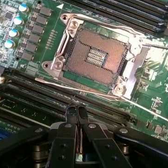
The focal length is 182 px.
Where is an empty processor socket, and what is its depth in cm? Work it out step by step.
Location: (93, 54)
Edge pixels: (71, 48), (122, 66)
Size in the image = √((122 - 71)² + (66 - 48)²) = 54 px
Actual size ≈ 5.7 cm
Distance = focal length × actual size / size in the image = 182 × 5.7 / 54 = 19.2 cm
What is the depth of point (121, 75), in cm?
19.3
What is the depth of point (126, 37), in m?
0.197
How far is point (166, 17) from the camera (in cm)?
18.6
